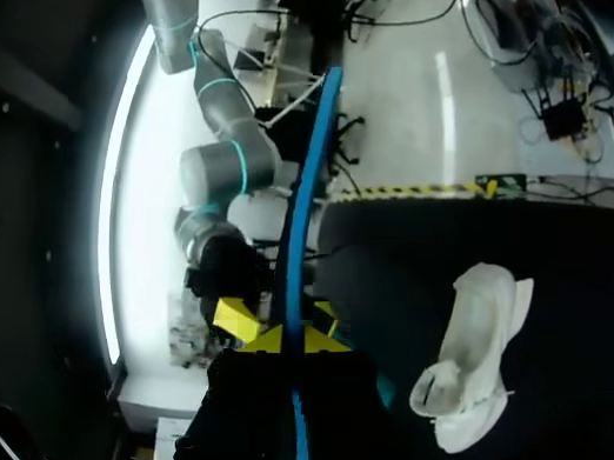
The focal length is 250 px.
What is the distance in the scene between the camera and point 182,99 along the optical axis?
8.401 ft

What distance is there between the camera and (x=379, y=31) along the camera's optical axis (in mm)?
1725

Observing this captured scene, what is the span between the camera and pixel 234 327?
170 mm

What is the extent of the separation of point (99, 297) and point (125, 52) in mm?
3058

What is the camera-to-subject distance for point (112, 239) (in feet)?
8.14

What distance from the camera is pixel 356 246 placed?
2.135 feet

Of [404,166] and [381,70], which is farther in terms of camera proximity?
[381,70]

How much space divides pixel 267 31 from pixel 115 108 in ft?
7.82

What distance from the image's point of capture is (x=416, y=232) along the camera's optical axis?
451 millimetres

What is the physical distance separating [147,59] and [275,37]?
1.84 m

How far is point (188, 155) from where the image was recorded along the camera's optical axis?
1.167ft

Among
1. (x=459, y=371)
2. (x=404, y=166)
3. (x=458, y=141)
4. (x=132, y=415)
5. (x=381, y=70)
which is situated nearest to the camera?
(x=459, y=371)

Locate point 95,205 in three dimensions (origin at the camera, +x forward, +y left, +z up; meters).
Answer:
(2.032, 2.357, 0.288)

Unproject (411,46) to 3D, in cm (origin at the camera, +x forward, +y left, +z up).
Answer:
(137.7, -80.6, 138.2)

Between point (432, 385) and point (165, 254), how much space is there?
313.6cm

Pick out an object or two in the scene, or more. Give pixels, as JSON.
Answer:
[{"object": "insole", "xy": [300, 227]}]

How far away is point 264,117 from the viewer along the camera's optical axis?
5.572 ft

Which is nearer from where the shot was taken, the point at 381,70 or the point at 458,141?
the point at 458,141
